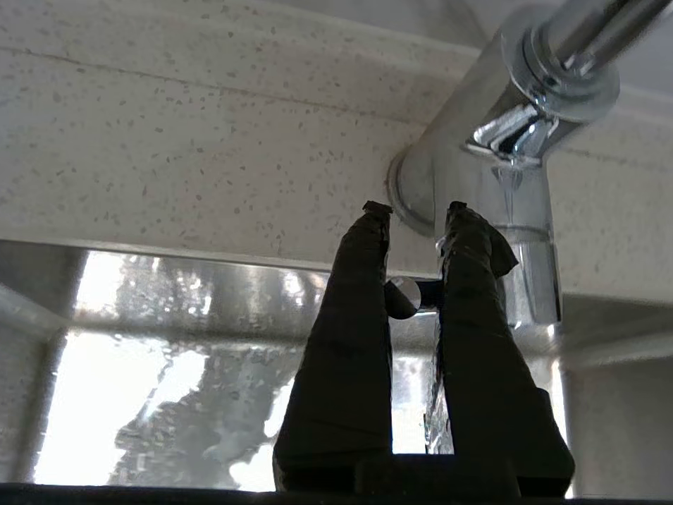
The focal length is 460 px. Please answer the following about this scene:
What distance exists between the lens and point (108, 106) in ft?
0.67

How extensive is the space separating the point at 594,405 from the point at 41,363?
1.519ft

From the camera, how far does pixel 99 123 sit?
0.20 meters

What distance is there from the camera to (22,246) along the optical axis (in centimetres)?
19.2

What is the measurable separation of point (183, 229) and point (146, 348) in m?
0.20

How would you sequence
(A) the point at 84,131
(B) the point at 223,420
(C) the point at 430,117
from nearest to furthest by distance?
(A) the point at 84,131 < (C) the point at 430,117 < (B) the point at 223,420

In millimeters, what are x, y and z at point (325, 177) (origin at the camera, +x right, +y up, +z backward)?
(-5, 36, -221)

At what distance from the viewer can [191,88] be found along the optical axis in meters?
0.21

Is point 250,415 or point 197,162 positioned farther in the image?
point 250,415

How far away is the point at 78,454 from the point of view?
13.65 inches

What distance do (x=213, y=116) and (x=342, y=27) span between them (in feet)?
0.23

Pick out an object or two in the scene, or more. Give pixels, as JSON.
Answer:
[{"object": "faucet lever", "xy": [604, 34]}]

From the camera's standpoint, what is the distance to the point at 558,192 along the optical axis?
9.67 inches

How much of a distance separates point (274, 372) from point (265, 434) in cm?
5.1

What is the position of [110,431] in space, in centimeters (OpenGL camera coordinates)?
(-17.3, -13.7, -35.6)

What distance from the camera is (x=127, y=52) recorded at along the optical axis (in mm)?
206

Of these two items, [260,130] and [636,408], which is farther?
[636,408]

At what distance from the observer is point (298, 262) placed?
0.21m
